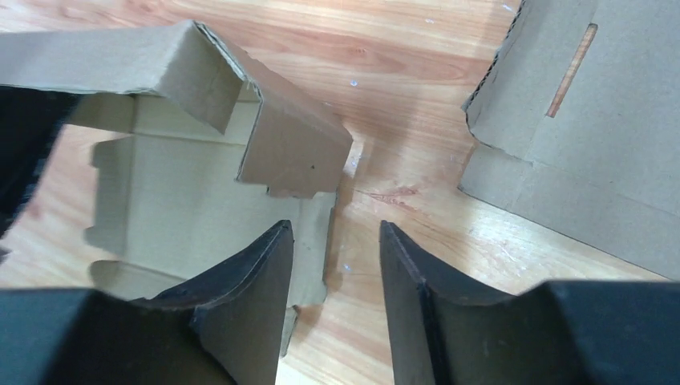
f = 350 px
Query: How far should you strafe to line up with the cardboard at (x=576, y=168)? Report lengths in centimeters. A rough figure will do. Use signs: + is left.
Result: -10
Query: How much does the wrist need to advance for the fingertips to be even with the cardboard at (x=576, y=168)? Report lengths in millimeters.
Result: 15
